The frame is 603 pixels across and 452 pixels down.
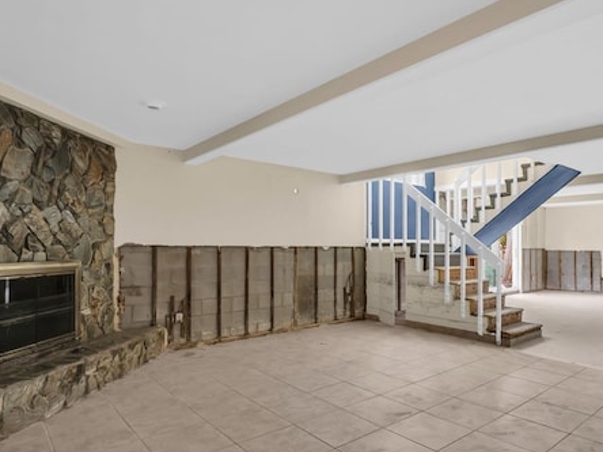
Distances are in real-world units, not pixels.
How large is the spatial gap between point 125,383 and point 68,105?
2561mm

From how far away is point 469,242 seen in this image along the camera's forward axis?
18.0 feet

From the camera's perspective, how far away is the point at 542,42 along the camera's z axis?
2.35 meters

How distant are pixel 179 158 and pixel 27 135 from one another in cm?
175

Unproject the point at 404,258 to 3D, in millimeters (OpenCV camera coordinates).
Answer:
(1774, 563, 6795)

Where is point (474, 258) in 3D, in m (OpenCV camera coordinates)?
(3.15, 0.59, 7.07)

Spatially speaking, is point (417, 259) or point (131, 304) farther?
point (417, 259)

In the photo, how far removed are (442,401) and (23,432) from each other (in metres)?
3.15

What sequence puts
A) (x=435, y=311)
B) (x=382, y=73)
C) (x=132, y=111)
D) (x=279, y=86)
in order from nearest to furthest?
(x=382, y=73), (x=279, y=86), (x=132, y=111), (x=435, y=311)

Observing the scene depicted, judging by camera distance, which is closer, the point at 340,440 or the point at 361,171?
the point at 340,440

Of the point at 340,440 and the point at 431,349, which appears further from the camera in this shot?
the point at 431,349

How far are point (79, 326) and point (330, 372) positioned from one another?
2528 mm

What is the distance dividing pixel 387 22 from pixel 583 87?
1.87m

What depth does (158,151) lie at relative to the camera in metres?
5.10

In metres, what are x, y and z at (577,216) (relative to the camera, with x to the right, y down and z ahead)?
(8.11, -0.28, 11.27)

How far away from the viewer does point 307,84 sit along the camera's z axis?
308 cm

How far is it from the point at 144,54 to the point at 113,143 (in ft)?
7.07

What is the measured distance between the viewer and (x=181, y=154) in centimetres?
524

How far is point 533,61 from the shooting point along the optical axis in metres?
2.60

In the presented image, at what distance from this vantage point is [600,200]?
9.47 m

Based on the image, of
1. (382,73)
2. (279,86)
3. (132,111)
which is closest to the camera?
(382,73)

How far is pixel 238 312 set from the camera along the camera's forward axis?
18.6 feet

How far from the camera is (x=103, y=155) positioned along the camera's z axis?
15.1 feet
